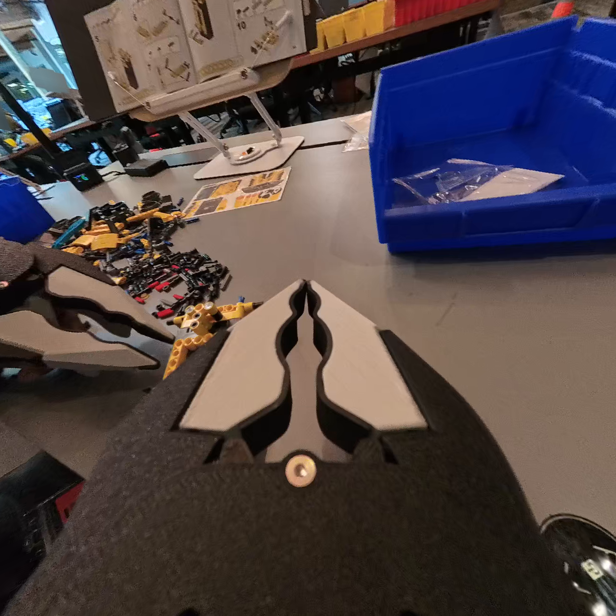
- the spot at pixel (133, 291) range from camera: 32.1 cm
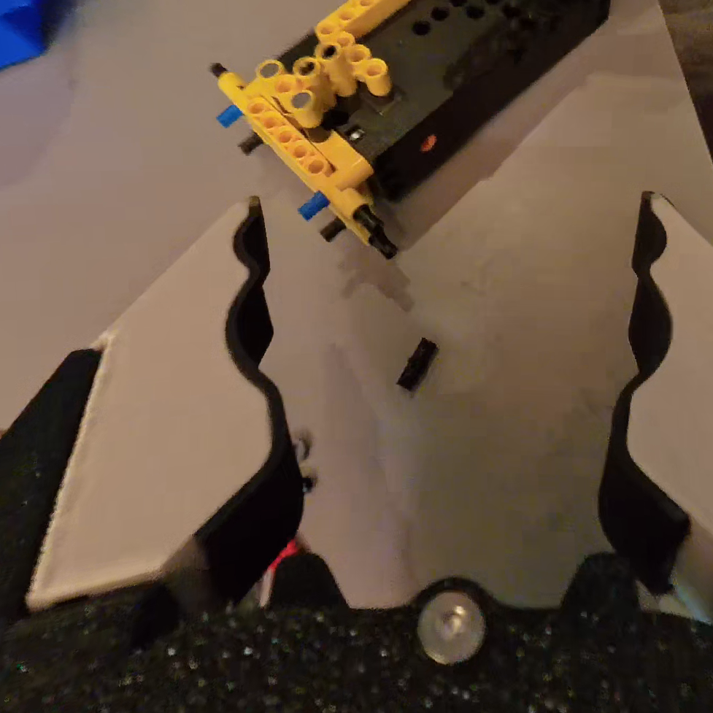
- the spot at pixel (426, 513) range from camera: 17.3 cm
